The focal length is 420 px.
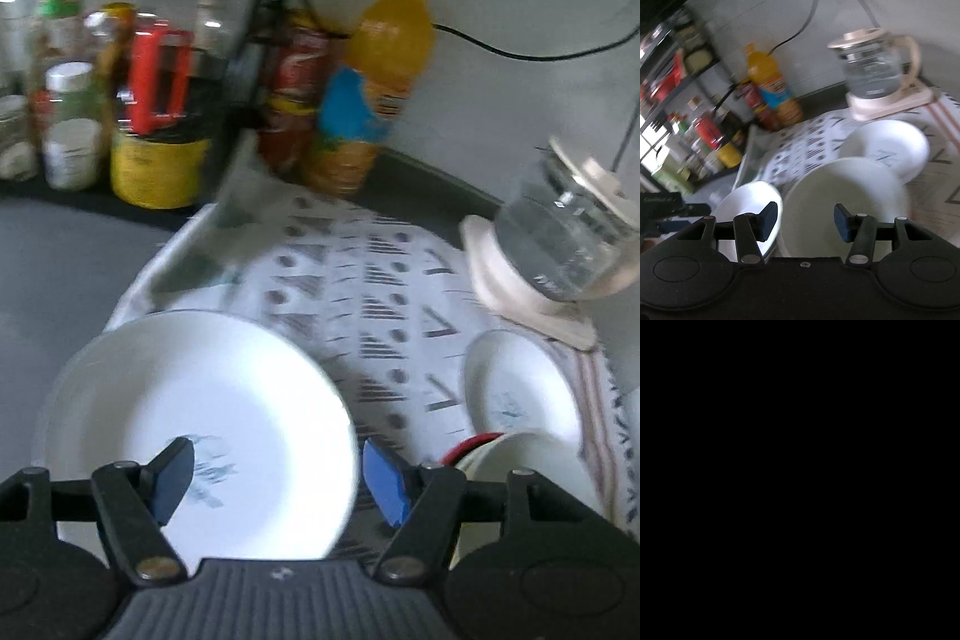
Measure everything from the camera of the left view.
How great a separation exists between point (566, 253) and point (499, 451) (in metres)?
0.27

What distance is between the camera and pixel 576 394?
0.45 m

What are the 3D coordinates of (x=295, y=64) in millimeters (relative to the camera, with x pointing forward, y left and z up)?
(371, 20, 262)

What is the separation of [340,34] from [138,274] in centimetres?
30.8

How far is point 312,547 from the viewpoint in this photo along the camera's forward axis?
23.0 centimetres

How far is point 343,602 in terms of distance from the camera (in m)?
0.05

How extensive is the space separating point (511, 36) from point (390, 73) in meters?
0.17

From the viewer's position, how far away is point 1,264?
0.30 meters

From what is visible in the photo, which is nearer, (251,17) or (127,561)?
(127,561)

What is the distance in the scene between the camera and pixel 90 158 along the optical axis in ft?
1.12

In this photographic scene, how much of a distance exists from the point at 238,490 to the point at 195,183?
258 mm

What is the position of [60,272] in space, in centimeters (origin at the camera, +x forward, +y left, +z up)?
(31.5, 22.5, 4.5)

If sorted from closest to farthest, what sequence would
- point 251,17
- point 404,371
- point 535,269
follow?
point 251,17 < point 404,371 < point 535,269

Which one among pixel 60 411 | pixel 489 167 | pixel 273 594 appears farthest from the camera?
pixel 489 167

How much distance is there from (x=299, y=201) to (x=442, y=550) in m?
0.42

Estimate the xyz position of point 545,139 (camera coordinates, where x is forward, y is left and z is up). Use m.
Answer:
(0.458, -0.298, 0.238)

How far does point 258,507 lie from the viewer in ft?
0.85

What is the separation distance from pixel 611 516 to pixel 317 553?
0.39 m

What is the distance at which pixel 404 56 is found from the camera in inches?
13.26

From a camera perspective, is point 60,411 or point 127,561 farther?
point 60,411

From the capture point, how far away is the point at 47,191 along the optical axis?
0.34 m

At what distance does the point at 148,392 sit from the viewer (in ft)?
0.91

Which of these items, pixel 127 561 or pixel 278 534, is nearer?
pixel 127 561
